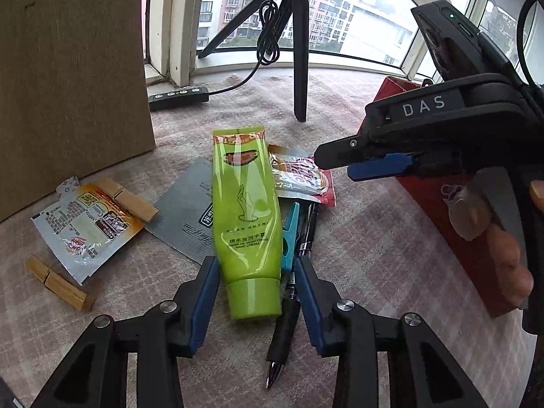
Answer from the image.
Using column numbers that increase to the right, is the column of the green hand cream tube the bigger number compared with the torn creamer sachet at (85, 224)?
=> yes
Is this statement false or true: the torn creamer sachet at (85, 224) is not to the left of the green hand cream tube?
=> false
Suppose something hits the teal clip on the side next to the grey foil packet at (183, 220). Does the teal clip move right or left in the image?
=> right
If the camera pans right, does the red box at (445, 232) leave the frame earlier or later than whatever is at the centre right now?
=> later
